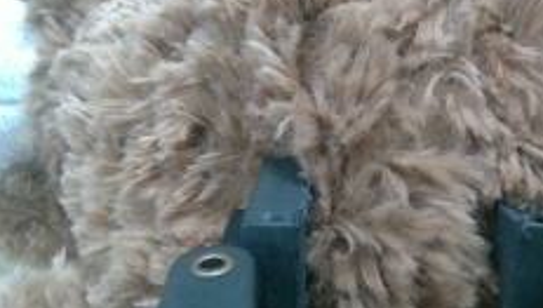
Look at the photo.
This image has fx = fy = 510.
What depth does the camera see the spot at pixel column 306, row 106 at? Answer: The camera is 0.083 m from the spot at pixel column 306, row 106.
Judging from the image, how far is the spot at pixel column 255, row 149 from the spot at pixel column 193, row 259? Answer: Just about 0.027 m.
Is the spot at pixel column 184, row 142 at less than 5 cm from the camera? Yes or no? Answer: No.
